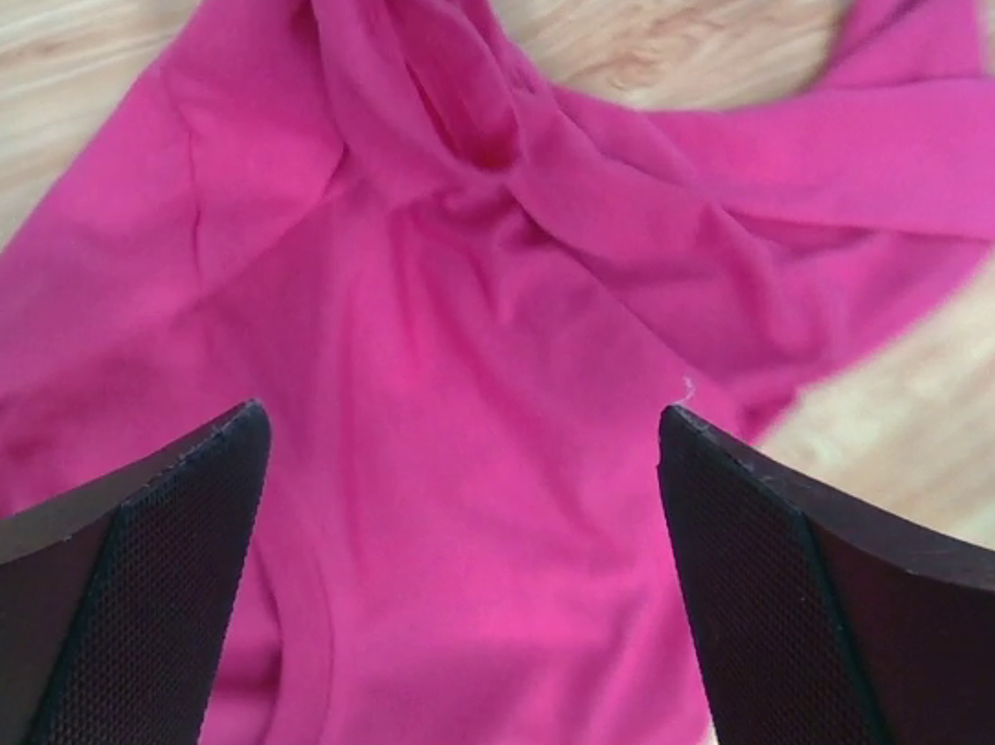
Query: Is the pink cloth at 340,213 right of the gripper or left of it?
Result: left
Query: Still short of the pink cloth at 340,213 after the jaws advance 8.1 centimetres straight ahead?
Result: yep
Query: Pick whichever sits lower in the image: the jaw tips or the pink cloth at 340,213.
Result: the jaw tips
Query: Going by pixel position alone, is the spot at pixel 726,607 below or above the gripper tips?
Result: below
